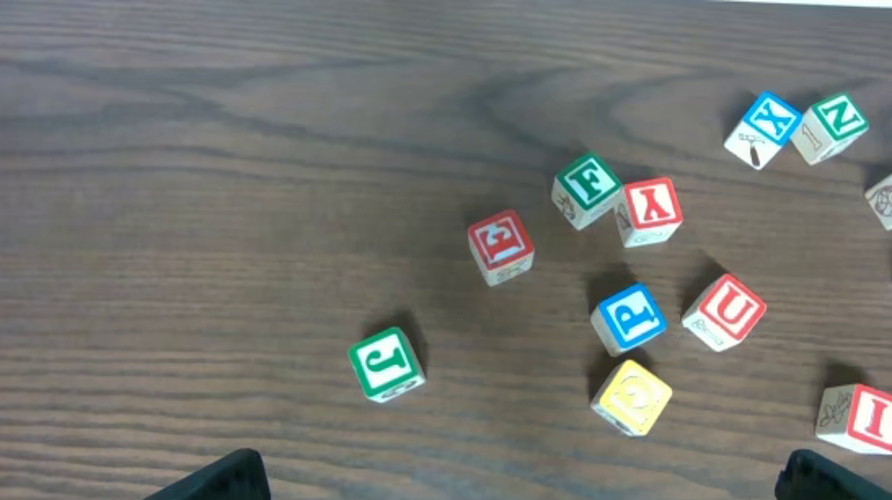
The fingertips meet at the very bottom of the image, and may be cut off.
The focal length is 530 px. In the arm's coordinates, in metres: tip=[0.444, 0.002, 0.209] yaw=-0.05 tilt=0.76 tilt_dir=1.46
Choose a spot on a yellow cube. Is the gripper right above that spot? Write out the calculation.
Yellow cube: pixel (630, 401)
Where the gripper would land: (494, 466)
Gap right in the image ≈ 0.070 m
Gap up in the image ≈ 0.035 m
Image right, in the arm's axes = (cos(yaw), sin(yaw)) = (cos(-0.05), sin(-0.05)) = (0.999, -0.050)
Image up, in the arm's axes = (-sin(yaw), cos(yaw)) = (0.050, 0.999)
Move = gap right * image right + gap up * image up = 0.070 * (0.999, -0.050) + 0.035 * (0.050, 0.999) = (0.072, 0.031) m
Target = tip + move = (0.444, 0.002) + (0.072, 0.031) = (0.516, 0.033) m
Length of the move = sqrt(0.072^2 + 0.031^2) = 0.078 m
Lined up (within 0.02 m)? 0.078 >= 0.02, so no
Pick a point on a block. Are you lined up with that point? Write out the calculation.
Block: pixel (861, 421)
Where the gripper would land: (494, 466)
Gap right in the image ≈ 0.197 m
Gap up in the image ≈ 0.025 m
Image right, in the arm's axes = (cos(yaw), sin(yaw)) = (cos(-0.05), sin(-0.05)) = (0.999, -0.050)
Image up, in the arm's axes = (-sin(yaw), cos(yaw)) = (0.050, 0.999)
Move = gap right * image right + gap up * image up = 0.197 * (0.999, -0.050) + 0.025 * (0.050, 0.999) = (0.198, 0.015) m
Target = tip + move = (0.444, 0.002) + (0.198, 0.015) = (0.642, 0.017) m
Length of the move = sqrt(0.198^2 + 0.015^2) = 0.199 m
Lined up (within 0.02 m)? 0.199 >= 0.02, so no
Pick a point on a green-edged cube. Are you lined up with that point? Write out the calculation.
Green-edged cube: pixel (382, 357)
Where the gripper would land: (494, 466)
Gap right in the image ≈ -0.063 m
Gap up in the image ≈ 0.056 m
Image right, in the arm's axes = (cos(yaw), sin(yaw)) = (cos(-0.05), sin(-0.05)) = (0.999, -0.050)
Image up, in the arm's axes = (-sin(yaw), cos(yaw)) = (0.050, 0.999)
Move = gap right * image right + gap up * image up = -0.063 * (0.999, -0.050) + 0.056 * (0.050, 0.999) = (-0.060, 0.059) m
Target = tip + move = (0.444, 0.002) + (-0.060, 0.059) = (0.384, 0.061) m
Length of the move = sqrt((-0.060)^2 + 0.059^2) = 0.084 m
Lined up (within 0.02 m)? 0.084 >= 0.02, so no
